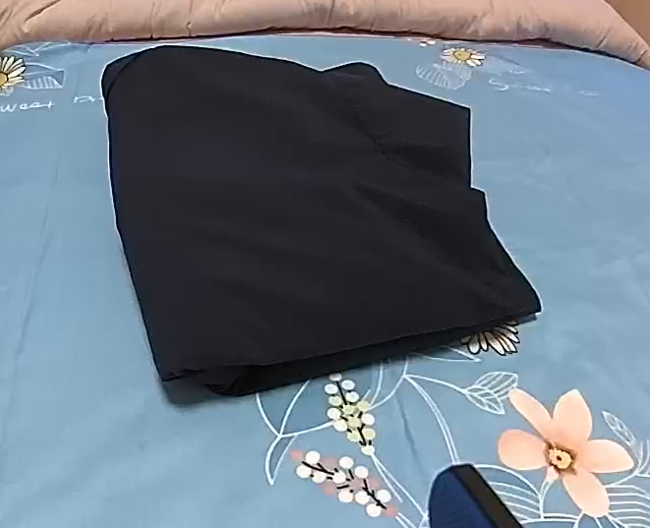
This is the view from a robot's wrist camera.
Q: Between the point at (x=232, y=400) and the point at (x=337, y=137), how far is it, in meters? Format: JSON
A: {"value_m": 0.210}
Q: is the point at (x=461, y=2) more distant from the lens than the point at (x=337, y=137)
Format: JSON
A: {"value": true}
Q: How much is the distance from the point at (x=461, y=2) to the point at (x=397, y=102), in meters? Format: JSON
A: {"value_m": 0.430}
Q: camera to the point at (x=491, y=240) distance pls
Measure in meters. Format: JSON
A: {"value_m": 0.392}
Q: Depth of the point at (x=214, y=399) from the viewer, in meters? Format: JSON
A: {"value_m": 0.333}
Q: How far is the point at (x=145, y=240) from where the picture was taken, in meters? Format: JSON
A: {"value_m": 0.363}
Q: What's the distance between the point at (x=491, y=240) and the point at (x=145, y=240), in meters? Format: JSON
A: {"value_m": 0.223}
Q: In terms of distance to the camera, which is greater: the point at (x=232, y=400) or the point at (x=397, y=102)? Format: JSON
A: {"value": "point at (x=397, y=102)"}
